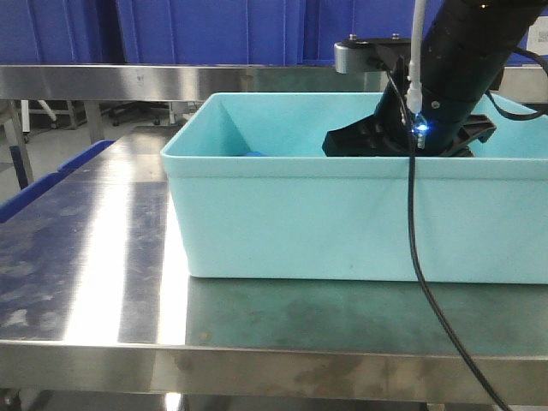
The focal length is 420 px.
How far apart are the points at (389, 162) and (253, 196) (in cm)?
9.3
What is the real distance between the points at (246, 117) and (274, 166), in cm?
24.1
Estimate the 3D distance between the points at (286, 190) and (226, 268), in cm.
7.8
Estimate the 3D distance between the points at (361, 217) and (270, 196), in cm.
6.5
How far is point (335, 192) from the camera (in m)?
0.28
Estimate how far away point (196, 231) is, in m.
0.30
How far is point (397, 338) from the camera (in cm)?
33.3
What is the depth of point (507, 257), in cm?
30.2
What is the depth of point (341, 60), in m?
0.36
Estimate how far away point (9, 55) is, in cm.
77.6
